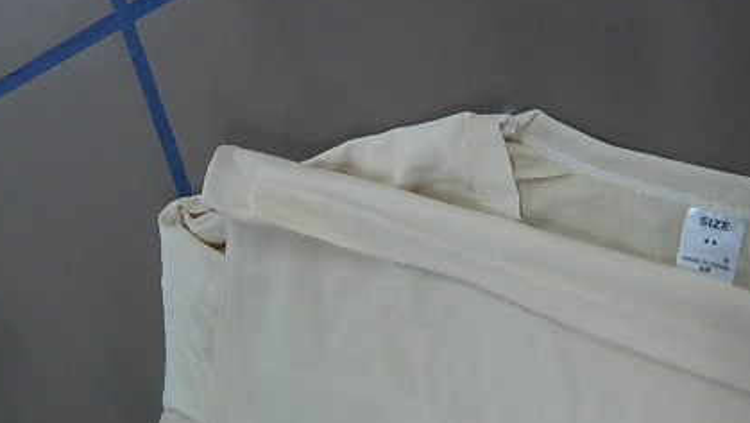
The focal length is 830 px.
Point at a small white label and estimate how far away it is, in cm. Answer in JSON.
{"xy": [711, 235], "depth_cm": 30.6}
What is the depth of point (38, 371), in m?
0.504
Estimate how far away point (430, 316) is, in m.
0.364
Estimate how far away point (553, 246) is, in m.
0.325
